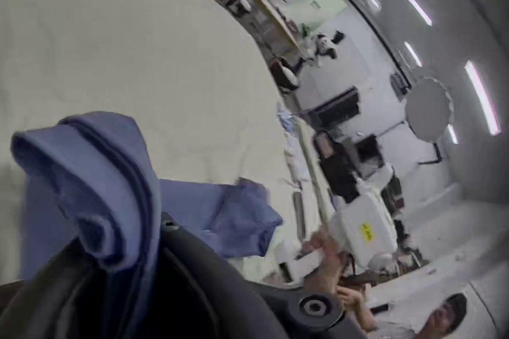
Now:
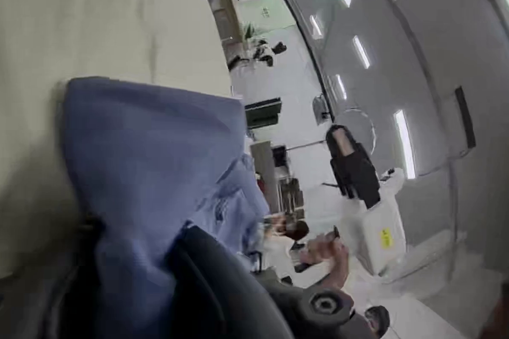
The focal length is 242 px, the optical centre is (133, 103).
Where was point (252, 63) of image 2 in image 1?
[316, 61]
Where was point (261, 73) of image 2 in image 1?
[327, 68]
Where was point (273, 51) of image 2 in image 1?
[333, 41]
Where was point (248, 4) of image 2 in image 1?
[297, 2]
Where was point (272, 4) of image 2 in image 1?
out of view
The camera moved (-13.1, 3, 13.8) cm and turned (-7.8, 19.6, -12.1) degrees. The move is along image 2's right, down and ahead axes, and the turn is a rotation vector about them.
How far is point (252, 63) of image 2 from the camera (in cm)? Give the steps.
Match in image 1: (316, 61)
Lens distortion: too large to triangulate
Depth by eye: about 391.6 cm
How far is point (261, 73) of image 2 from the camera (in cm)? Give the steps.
Match in image 1: (327, 68)
Lens distortion: too large to triangulate
Depth by eye: about 489.2 cm
